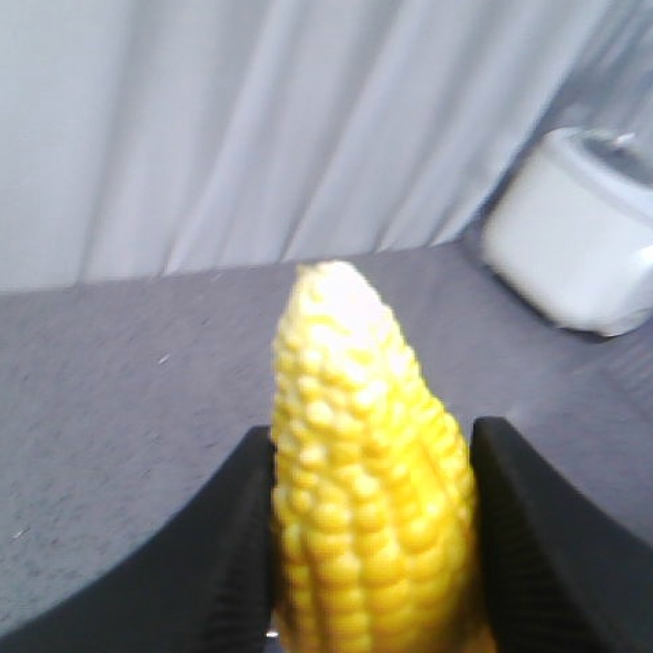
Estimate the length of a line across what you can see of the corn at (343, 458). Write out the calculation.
Real size ≈ 3.0 cm
Endpoints: (276, 462), (466, 453)
Size in pixels = √((466 - 276)² + (462 - 453)²) = 190 px
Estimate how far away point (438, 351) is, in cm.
68.2
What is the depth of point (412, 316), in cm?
70.9
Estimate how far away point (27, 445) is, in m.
0.44
